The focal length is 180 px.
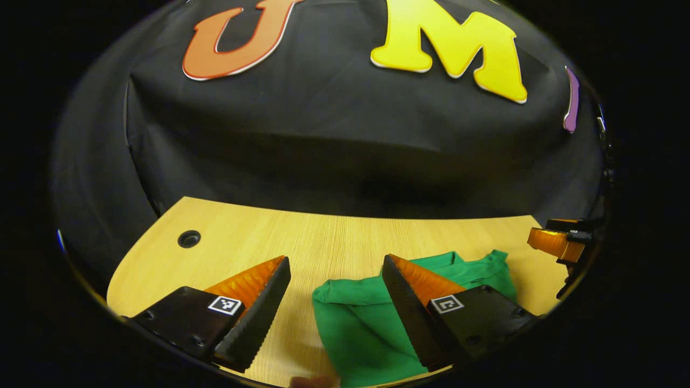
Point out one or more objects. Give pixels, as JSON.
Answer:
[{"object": "green shirt", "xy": [366, 323]}, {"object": "wooden table", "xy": [323, 237]}]

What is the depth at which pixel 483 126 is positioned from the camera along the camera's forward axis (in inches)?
12.25
